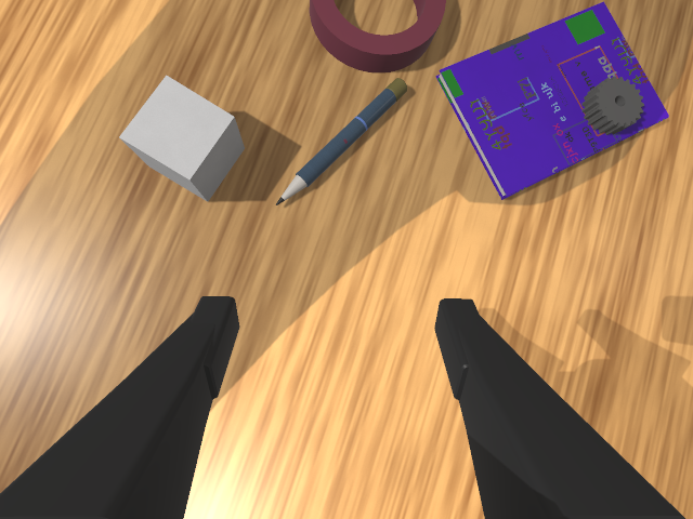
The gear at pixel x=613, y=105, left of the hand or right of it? right
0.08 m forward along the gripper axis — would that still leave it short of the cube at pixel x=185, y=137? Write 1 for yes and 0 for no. 1
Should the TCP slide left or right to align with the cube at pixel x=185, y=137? left
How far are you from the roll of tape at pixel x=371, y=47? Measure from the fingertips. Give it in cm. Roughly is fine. 26 cm
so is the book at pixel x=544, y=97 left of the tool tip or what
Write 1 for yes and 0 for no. 0
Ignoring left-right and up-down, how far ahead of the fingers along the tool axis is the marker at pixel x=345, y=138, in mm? 212 mm
